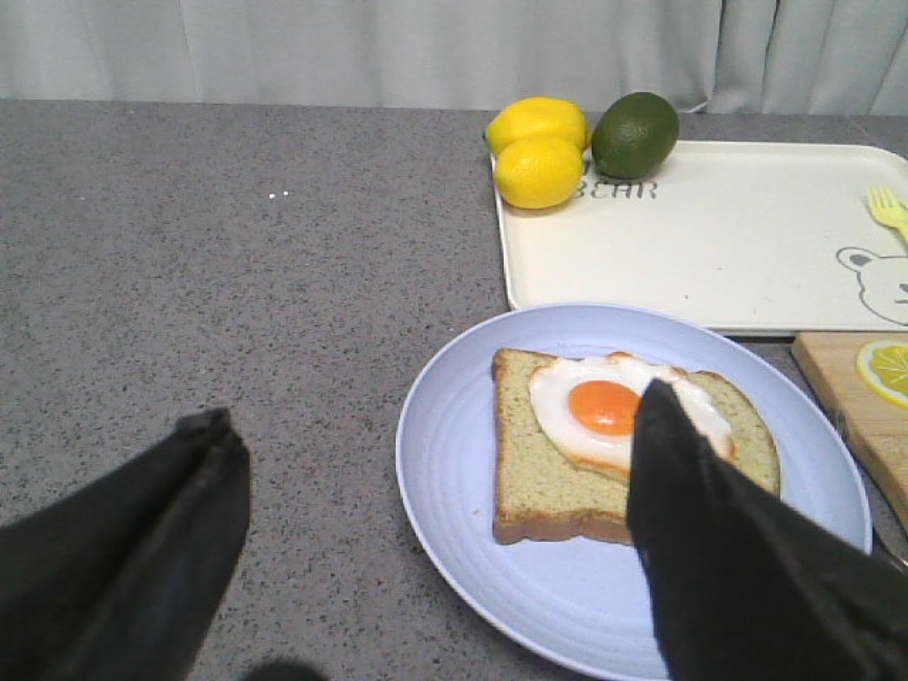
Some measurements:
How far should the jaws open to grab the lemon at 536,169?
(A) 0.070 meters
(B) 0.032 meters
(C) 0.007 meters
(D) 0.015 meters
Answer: (A)
